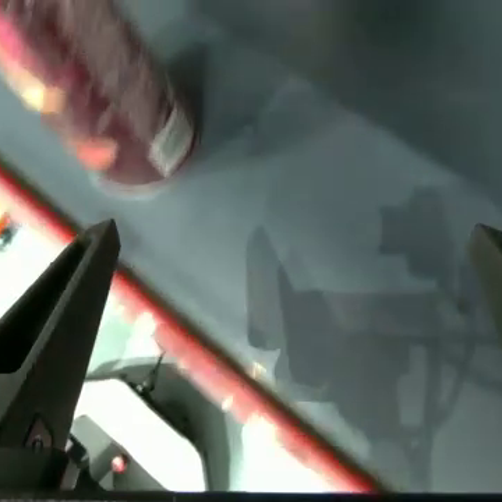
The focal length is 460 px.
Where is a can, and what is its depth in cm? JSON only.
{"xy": [63, 46], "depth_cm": 15.8}
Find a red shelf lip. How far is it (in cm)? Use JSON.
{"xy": [208, 367], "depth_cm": 23.7}
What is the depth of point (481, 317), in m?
0.233
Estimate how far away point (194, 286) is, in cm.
24.6
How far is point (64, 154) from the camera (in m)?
0.270
